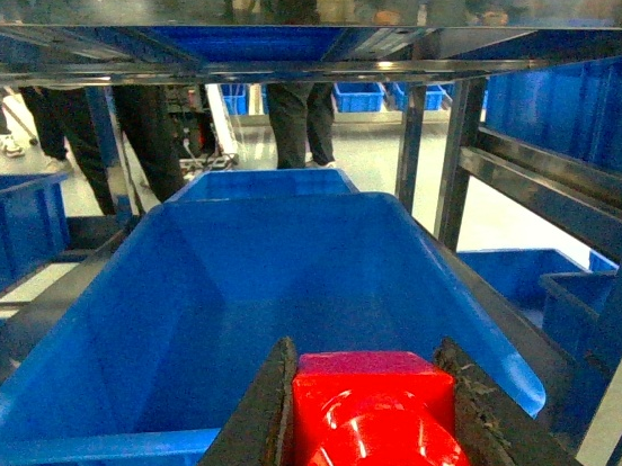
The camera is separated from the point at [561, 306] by 79.5 centimetres.
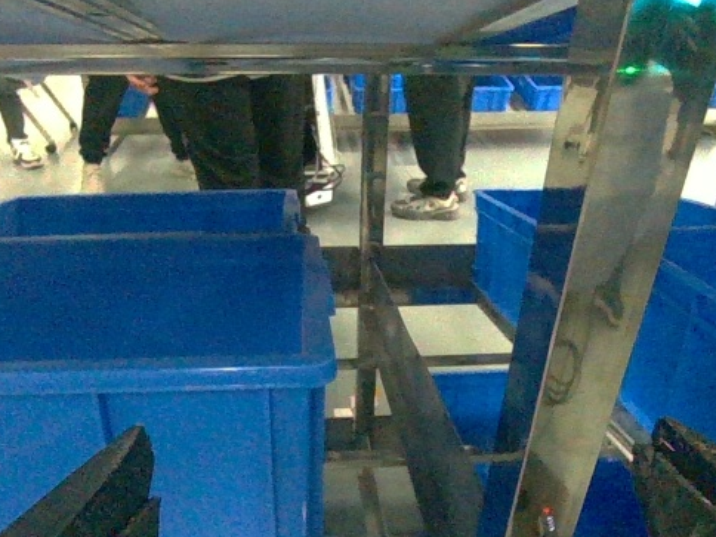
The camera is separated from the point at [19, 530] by 7.4 centimetres.
